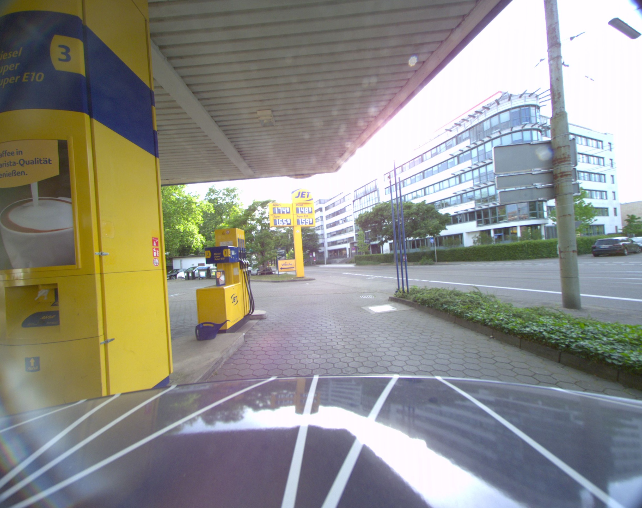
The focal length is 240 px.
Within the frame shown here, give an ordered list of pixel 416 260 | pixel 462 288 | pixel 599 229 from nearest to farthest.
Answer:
pixel 462 288 → pixel 416 260 → pixel 599 229

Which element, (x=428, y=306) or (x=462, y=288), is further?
(x=462, y=288)

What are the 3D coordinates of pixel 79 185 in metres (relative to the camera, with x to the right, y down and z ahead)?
(-1.93, -0.54, 1.86)

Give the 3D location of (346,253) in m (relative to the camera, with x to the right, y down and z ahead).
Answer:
(7.66, 0.00, 72.31)

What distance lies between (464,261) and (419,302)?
27042 millimetres

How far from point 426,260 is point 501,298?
23079 millimetres

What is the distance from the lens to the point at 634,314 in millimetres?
6191

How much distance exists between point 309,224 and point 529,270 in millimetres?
16541

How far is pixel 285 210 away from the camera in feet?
67.4

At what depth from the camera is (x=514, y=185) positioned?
20.9 ft

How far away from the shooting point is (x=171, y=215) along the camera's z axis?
113ft

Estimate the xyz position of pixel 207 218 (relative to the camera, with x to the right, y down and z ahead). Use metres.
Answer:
(-26.95, -8.43, 56.10)

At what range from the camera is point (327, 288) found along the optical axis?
574 inches

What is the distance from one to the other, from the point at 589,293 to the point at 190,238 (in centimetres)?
3931

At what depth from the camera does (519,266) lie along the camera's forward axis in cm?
1994

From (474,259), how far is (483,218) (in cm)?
1041

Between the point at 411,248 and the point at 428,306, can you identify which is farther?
the point at 411,248

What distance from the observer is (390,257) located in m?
41.8

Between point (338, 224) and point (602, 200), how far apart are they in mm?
55572

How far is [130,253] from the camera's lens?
2.32 m

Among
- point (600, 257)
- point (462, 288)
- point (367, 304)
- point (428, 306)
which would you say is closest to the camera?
point (428, 306)

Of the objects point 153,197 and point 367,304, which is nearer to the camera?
point 153,197

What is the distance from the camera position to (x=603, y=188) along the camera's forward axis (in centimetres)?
4459
